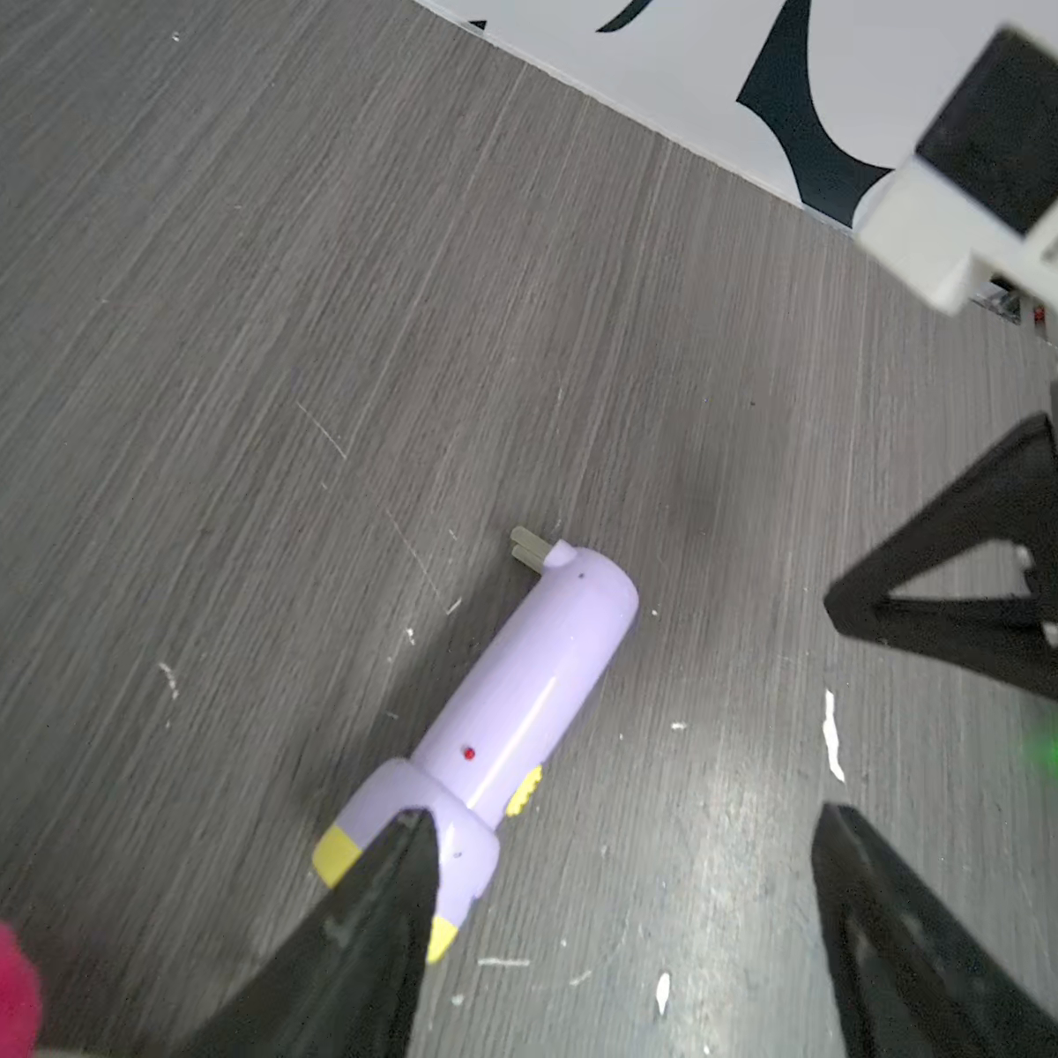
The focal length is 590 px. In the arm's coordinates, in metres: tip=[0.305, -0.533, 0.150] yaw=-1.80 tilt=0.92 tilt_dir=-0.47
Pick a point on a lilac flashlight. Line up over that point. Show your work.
Lilac flashlight: pixel (467, 777)
Spot straight below the gripper: (509, 813)
Error right in the picture ≈ -0.018 m
Error up in the picture ≈ 0.010 m
Picture right, in the arm's axes = (cos(yaw), sin(yaw)) = (cos(-1.80), sin(-1.80)) = (-0.227, -0.974)
Picture up, in the arm's axes = (-sin(yaw), cos(yaw)) = (0.974, -0.227)
Move = error right * picture right + error up * picture up = -0.018 * (-0.227, -0.974) + 0.010 * (0.974, -0.227) = (0.014, 0.015) m
Target = tip + move = (0.305, -0.533) + (0.014, 0.015) = (0.319, -0.518) m
Length of the move = sqrt(0.014^2 + 0.015^2) = 0.021 m
Lined up to begin with (within 0.02 m)? 0.021 >= 0.02, so no
